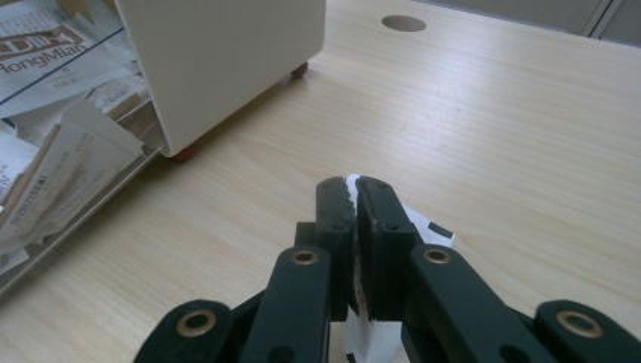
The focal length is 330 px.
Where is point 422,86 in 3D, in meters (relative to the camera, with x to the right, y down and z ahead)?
(0.082, -0.076, 0.263)

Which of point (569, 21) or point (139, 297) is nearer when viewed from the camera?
point (139, 297)

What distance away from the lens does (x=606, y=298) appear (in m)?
0.144

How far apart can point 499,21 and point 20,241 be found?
45.1 cm

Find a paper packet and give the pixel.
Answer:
(422,227)

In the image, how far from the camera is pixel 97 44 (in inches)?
6.35

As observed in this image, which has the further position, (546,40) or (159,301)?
(546,40)

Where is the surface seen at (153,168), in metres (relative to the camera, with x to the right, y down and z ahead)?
(-0.095, -0.007, 0.187)

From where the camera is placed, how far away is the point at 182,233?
0.519 ft

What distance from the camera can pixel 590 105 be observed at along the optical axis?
0.837 feet

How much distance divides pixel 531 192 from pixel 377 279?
154mm

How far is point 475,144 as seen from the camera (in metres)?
0.215

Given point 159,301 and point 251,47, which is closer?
point 159,301

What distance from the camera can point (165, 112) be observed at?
0.503ft

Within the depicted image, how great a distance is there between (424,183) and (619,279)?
0.320ft

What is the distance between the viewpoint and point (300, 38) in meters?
0.225

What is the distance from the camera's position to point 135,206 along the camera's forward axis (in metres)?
0.168

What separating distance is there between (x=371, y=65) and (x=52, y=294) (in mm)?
260
